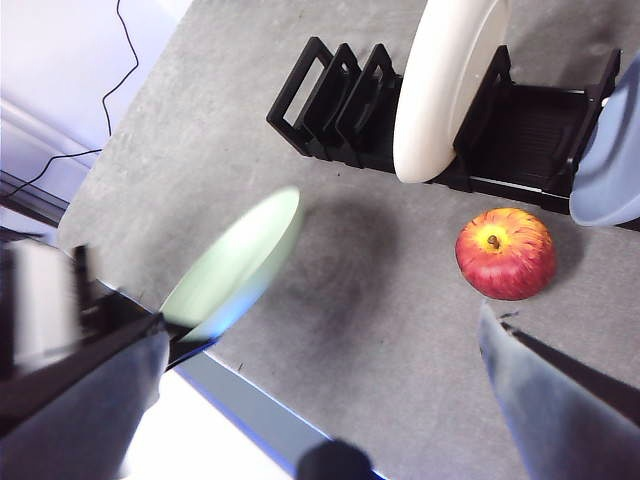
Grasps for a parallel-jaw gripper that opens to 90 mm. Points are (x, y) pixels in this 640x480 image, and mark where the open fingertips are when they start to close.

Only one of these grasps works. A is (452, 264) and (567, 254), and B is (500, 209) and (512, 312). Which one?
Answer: A

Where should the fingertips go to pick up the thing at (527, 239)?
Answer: [[454, 282], [562, 232]]

